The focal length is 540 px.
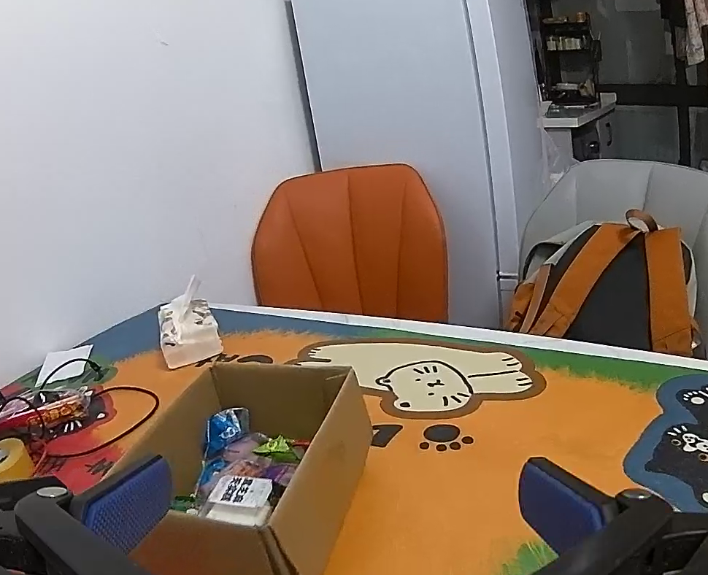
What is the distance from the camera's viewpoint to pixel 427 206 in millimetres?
1264

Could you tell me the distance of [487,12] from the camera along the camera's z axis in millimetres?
1120

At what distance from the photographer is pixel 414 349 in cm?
72.6

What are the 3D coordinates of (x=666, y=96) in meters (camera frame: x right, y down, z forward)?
(1.845, -1.162, 2.721)

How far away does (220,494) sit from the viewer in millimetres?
387

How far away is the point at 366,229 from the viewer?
4.408ft

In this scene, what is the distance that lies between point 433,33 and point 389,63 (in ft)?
0.452

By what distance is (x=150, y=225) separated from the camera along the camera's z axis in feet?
3.582

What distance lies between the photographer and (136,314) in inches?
42.19

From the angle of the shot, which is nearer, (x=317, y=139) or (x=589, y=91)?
(x=317, y=139)

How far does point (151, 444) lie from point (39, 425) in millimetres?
333

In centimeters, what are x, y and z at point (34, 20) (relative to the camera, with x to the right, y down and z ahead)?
(-59.4, -51.8, 81.4)

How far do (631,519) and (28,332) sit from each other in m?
1.021

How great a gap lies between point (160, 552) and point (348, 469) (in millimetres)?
169

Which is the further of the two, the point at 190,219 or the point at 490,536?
the point at 190,219

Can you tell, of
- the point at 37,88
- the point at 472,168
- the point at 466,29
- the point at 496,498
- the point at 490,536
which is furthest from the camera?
the point at 472,168

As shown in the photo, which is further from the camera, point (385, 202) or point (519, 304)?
point (385, 202)

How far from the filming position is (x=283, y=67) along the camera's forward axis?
4.548 ft

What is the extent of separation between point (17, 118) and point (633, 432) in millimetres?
1050

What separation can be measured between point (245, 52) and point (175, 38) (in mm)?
217

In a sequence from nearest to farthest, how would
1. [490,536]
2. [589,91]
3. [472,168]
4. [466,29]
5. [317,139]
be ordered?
[490,536]
[466,29]
[472,168]
[317,139]
[589,91]

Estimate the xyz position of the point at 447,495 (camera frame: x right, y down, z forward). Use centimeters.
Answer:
(8.3, 18.1, 45.1)

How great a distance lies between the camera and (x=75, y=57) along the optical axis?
2.962ft
